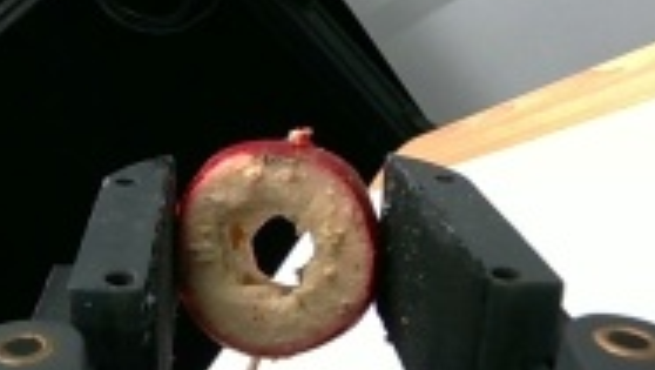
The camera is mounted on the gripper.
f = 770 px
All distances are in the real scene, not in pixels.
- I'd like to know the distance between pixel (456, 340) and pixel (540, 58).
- 1.65 m
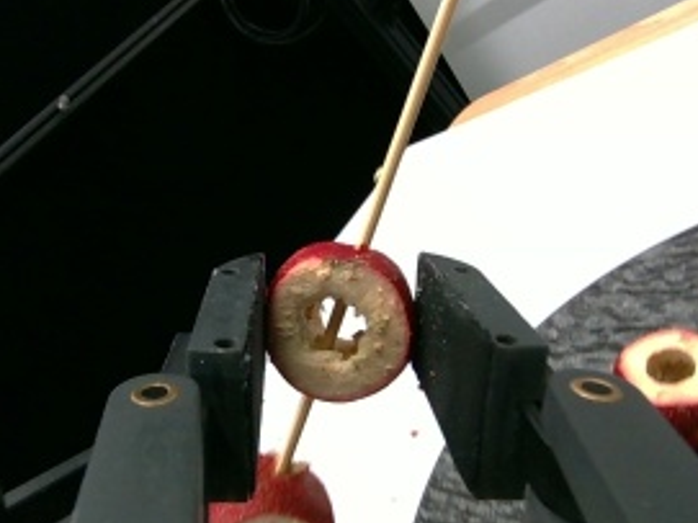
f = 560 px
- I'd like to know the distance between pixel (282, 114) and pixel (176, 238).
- 0.42 m
